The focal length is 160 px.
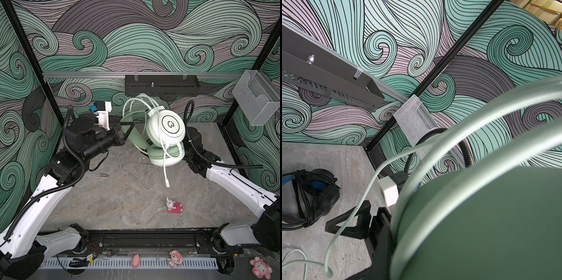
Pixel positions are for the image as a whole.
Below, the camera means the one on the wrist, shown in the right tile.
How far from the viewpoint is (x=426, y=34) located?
0.652 m

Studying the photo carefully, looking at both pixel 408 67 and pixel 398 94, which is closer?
pixel 408 67

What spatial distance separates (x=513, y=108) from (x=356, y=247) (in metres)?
0.644

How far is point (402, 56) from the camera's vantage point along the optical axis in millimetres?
654

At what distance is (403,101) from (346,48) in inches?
14.79

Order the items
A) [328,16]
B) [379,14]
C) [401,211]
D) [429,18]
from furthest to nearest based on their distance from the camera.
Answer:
1. [429,18]
2. [379,14]
3. [328,16]
4. [401,211]

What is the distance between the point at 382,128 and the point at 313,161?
440mm

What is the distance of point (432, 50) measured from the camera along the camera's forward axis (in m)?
0.734

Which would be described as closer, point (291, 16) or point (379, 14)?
point (291, 16)

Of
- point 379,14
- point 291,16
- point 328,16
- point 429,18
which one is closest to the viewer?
point 291,16

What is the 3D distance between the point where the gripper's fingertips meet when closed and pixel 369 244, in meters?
0.222

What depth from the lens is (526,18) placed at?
2.357ft

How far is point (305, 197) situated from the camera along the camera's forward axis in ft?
1.408

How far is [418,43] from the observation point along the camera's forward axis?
65.7cm

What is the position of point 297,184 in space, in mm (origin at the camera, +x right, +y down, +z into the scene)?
(-407, 134, 444)

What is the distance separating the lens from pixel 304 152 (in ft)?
1.911

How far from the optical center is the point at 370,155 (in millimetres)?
1001

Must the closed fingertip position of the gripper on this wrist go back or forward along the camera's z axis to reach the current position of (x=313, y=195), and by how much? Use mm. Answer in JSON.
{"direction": "forward", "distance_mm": 351}

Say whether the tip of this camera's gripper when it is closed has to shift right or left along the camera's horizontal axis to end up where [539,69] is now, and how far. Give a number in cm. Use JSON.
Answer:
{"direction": "right", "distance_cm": 44.4}

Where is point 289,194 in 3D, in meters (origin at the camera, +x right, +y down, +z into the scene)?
(-0.441, 0.171, 0.446)

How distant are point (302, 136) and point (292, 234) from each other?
376 mm

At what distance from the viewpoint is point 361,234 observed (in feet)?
0.867

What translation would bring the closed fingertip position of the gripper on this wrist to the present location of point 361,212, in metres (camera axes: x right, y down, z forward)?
(-0.090, 0.067, 0.169)

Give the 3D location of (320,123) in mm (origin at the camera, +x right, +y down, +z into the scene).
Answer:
(-454, -70, 626)

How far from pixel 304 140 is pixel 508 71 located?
916 millimetres

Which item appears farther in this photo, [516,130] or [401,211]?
[516,130]

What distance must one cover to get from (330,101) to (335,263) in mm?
542
